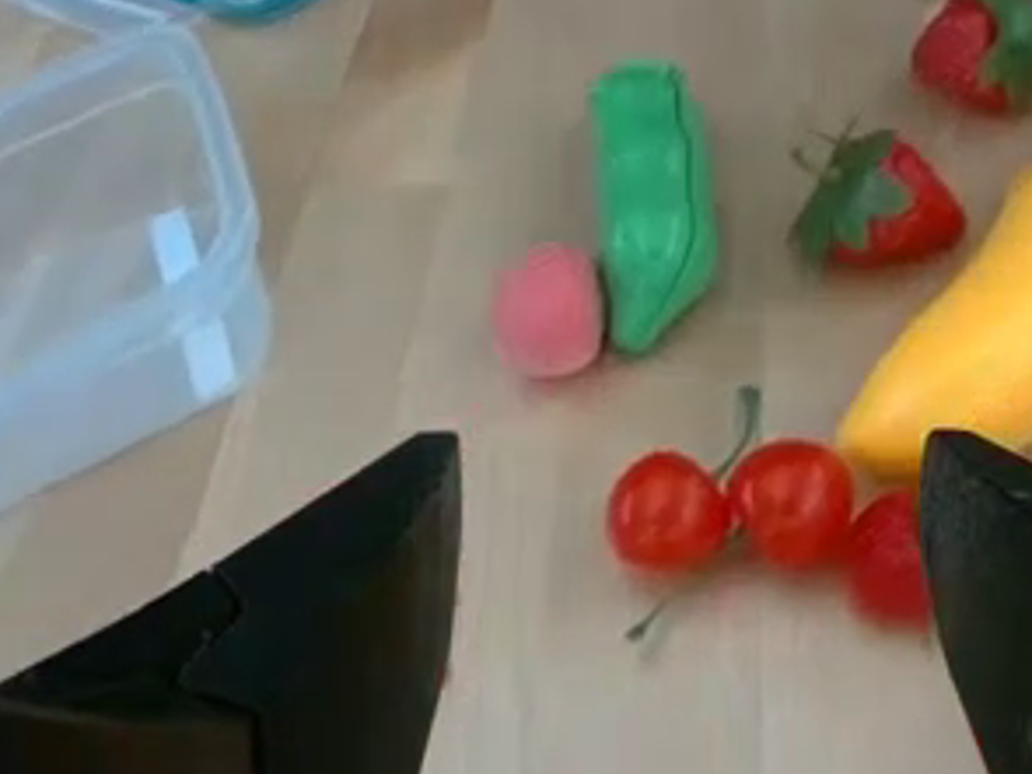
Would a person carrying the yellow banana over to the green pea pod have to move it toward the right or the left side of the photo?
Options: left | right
left
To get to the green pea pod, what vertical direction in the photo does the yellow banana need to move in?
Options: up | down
up
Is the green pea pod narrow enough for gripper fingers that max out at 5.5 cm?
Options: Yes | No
Yes
